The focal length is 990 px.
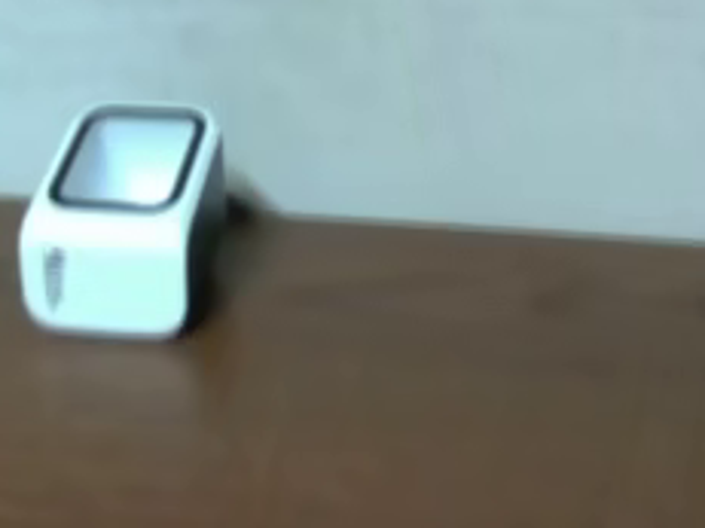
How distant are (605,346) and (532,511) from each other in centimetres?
13.6

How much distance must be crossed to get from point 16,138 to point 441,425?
1.157 feet

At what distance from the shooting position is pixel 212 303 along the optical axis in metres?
0.541

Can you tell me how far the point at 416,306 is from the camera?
1.760ft

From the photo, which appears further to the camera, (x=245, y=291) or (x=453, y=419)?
(x=245, y=291)

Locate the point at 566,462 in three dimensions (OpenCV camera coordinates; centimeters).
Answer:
(9.2, 8.5, 41.8)

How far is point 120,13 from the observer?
586 mm

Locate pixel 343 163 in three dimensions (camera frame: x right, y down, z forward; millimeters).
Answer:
(-5, -61, 610)

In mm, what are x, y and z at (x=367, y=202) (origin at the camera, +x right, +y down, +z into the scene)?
(10, -37, 620)

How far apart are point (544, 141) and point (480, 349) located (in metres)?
0.151

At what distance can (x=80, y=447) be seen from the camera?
431 millimetres

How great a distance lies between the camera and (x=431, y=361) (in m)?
0.487

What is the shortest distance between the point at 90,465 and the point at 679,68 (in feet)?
1.230

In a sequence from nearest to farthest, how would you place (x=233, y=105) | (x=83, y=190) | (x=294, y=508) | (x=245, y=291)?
1. (x=294, y=508)
2. (x=83, y=190)
3. (x=245, y=291)
4. (x=233, y=105)

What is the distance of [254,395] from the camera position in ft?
1.525

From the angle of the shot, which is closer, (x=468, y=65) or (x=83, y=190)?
(x=83, y=190)

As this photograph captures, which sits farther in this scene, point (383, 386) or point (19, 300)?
point (19, 300)

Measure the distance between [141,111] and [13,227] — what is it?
13.8 cm

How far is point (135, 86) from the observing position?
1.992 feet

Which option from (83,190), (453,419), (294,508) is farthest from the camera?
(83,190)

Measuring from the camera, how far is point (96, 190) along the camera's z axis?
51.0 cm

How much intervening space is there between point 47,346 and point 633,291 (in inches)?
12.40

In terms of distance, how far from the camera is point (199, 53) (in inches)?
23.26
